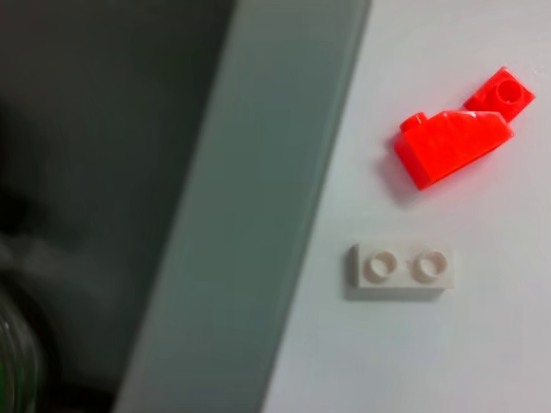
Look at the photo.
(1) Give the depth of the white block seen at (386, 265) relative to the camera.
Solution: approx. 19.2 cm
(2) Length of the white block seen at (386, 265) (longest side)?
Solution: approx. 3.2 cm
(3) Measured side to side, is the white block seen at (386, 265) larger than 3 cm? Write 1 for yes and 0 for no.
Solution: 0
